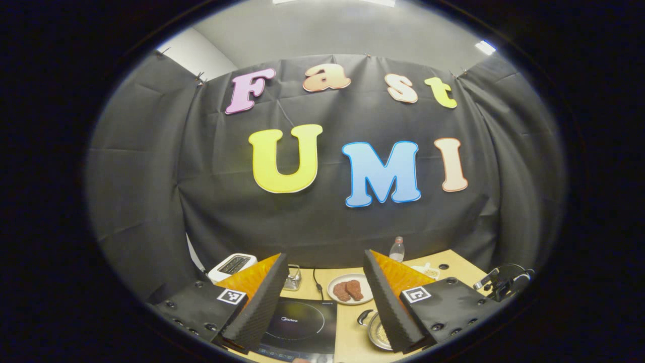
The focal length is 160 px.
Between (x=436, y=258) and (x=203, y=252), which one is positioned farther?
(x=203, y=252)

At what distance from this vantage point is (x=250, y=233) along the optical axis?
711mm

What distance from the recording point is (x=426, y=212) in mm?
659

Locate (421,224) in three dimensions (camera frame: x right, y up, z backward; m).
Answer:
(0.494, -0.230, -0.659)

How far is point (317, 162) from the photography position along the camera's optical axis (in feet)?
2.260

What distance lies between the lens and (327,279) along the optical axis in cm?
60.8

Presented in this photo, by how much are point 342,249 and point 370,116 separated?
0.741 meters

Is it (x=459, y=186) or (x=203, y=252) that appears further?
(x=203, y=252)

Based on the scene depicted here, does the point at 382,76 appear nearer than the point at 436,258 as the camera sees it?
No

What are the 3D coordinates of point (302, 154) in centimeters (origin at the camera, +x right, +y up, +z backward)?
(-8.5, 14.8, -69.4)

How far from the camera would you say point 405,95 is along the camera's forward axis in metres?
0.695

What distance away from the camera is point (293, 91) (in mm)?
743

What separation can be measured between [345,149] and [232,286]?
2.239 ft

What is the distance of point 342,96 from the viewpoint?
2.340ft

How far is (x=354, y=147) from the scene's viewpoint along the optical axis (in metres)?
0.686

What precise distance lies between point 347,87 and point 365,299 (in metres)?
1.119

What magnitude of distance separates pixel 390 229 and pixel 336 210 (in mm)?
278

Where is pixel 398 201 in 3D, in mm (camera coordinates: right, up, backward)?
(358, -96, -679)

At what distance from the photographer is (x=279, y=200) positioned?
69.4cm

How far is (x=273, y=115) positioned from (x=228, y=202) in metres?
0.547

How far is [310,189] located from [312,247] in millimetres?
321
